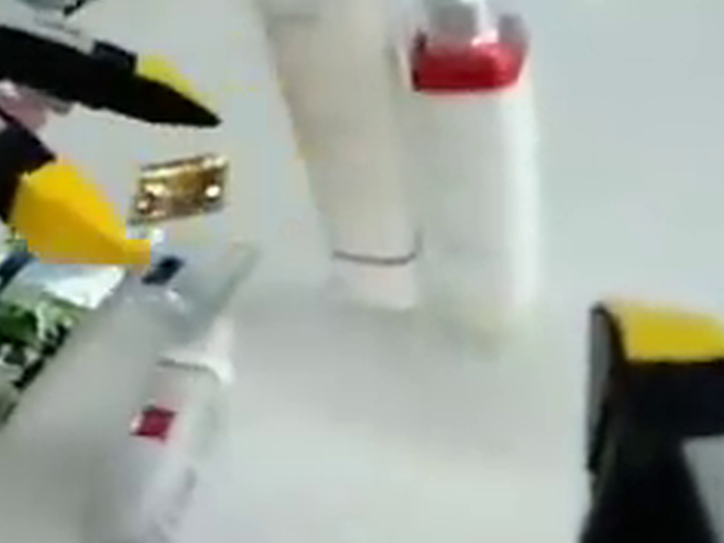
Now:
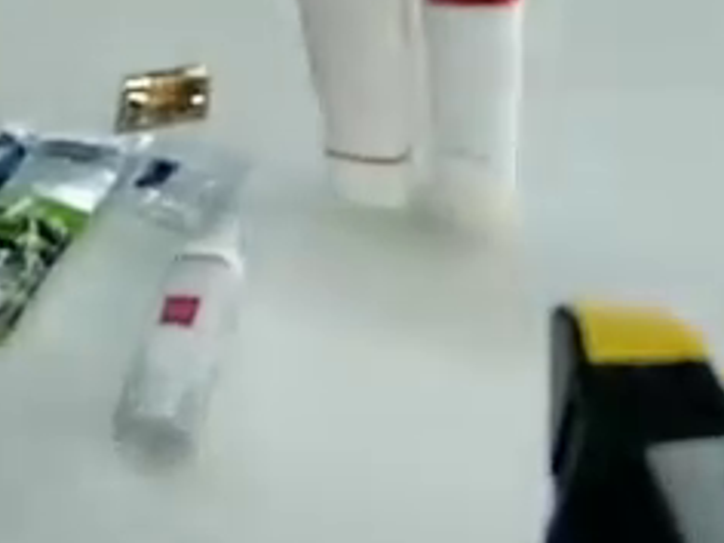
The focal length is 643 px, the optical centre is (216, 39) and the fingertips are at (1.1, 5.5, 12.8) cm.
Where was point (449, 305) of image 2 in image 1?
[458, 409]
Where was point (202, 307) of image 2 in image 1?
[177, 421]
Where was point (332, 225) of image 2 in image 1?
[337, 327]
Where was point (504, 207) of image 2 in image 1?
[519, 305]
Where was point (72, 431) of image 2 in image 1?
[53, 529]
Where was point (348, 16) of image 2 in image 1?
[331, 107]
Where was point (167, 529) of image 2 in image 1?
out of view
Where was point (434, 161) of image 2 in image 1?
[438, 259]
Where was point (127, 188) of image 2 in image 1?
[133, 285]
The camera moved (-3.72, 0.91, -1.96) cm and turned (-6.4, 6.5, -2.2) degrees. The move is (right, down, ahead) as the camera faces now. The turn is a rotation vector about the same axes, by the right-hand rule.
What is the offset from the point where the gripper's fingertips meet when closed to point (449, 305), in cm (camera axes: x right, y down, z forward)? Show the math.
Same point in image 1: (458, 409)
Lens distortion: too large to triangulate
Estimated depth ≈ 24.1 cm
Right of the camera ≈ 9.8 cm
Down from the camera ≈ 11.2 cm
From the fingertips = (right, down, depth) - fingertips = (9.8, 11.2, 24.1) - (1.1, 5.5, 12.8) = (8.7, 5.7, 11.3) cm
Between the fingers? no
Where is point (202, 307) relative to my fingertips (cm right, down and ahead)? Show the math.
Same point in image 1: (177, 421)
Lens distortion: large, but it has little effect on this depth
With the camera's turn undone = (177, 421) rotated by (6.4, -6.5, 2.2) degrees = (95, 331)
Shift in x = 95 - 202 = -107 px
Pixels from centre = 95 - 216 = -121 px
Depth = (focal length × move right - pixels from centre × move ahead) / shift = (643 × (-3.72) - (-121) × (-1.96)) / (-107) = (-2391.96 - 237.16) / (-107) = -2629.12 / (-107) = 24.6 cm
Right of the camera ≈ -0.6 cm
Down from the camera ≈ 11.0 cm
From the fingertips = (right, down, depth) - fingertips = (-0.6, 11.0, 24.6) - (1.1, 5.5, 12.8) = (-1.7, 5.5, 11.8) cm
Between the fingers? no
